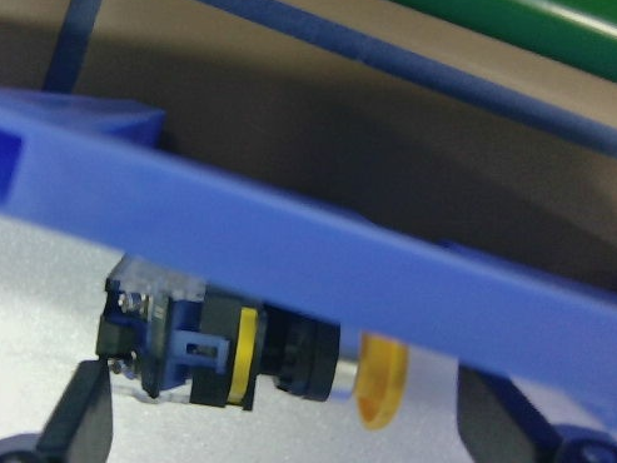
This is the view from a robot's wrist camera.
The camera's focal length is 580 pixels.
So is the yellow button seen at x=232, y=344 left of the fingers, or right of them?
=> left
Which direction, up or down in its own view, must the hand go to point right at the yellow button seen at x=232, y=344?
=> up
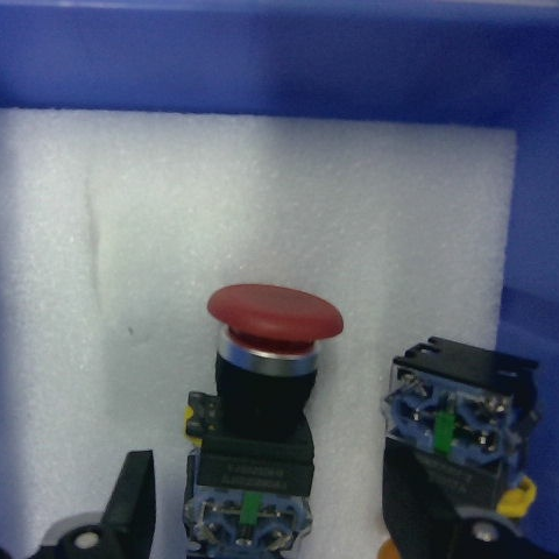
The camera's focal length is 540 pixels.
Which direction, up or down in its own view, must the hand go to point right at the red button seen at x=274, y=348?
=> up
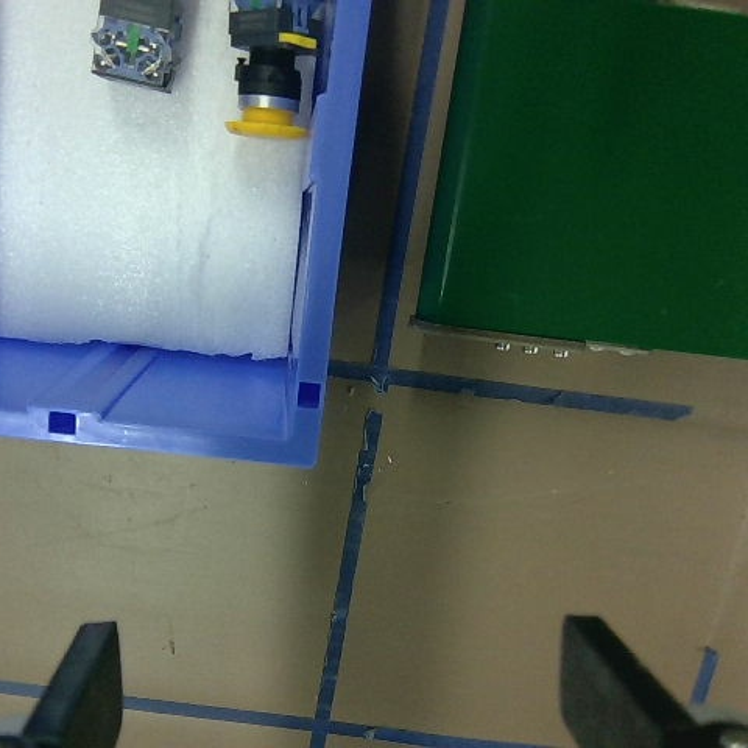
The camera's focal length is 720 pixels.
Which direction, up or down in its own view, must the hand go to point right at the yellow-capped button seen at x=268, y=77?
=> up
